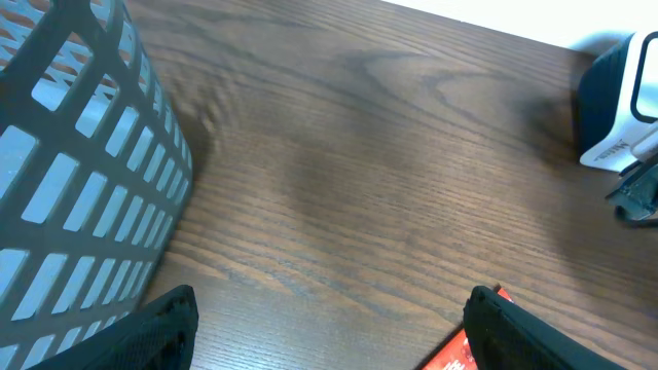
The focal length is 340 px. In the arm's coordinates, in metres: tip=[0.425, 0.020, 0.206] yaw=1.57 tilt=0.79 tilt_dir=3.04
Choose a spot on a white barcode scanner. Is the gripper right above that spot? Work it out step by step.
White barcode scanner: at (618, 88)
Spot straight below the gripper: (303, 298)
Gap right in the picture ≈ 0.286 m
Gap up in the picture ≈ 0.191 m
Picture right, in the arm's axes = (cos(yaw), sin(yaw)) = (cos(1.57), sin(1.57)) = (0.001, 1.000)
Picture up, in the arm's axes = (-sin(yaw), cos(yaw)) = (-1.000, 0.001)
Move = gap right × picture right + gap up × picture up = 0.286 × (0.001, 1.000) + 0.191 × (-1.000, 0.001) = (-0.191, 0.286) m
Goal = tip + move = (0.425, 0.020) + (-0.191, 0.286) = (0.234, 0.306) m
Length of the move = √((-0.191)² + 0.286²) = 0.344 m
Lined up (within 0.02 m)? 0.344 ≥ 0.02, so no
